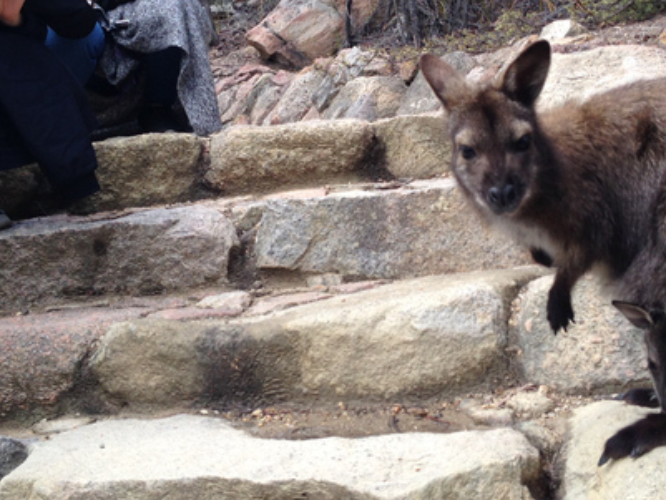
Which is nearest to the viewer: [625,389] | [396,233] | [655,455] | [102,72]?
[655,455]

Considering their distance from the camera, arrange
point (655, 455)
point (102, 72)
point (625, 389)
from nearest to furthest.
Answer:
point (655, 455) → point (625, 389) → point (102, 72)

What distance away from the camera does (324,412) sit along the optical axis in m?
3.18

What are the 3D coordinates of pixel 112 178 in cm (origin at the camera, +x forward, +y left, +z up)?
(443, 103, 33)

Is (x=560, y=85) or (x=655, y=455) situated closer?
(x=655, y=455)

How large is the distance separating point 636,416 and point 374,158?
7.24 feet

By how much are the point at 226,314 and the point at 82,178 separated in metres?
1.04

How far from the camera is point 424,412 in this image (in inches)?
122

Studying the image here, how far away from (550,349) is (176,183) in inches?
83.0

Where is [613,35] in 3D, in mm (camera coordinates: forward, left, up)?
(5608, -1661, 1269)

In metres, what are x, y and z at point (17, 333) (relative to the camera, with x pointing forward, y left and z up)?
(3.31, 1.09, -0.29)

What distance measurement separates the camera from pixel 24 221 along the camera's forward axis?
13.4 ft

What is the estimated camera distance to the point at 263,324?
3.27m

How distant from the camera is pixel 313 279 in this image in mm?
3931

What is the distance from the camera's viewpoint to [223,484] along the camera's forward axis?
265 centimetres

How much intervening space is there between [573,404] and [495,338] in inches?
12.6

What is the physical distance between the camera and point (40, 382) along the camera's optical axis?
128 inches

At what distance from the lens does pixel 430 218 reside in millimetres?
3825

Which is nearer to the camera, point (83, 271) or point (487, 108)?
point (487, 108)

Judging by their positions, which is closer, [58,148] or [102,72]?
[58,148]

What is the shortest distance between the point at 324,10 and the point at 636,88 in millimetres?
6447

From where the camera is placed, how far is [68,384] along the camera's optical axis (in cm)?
326

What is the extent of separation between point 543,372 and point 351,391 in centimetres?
63
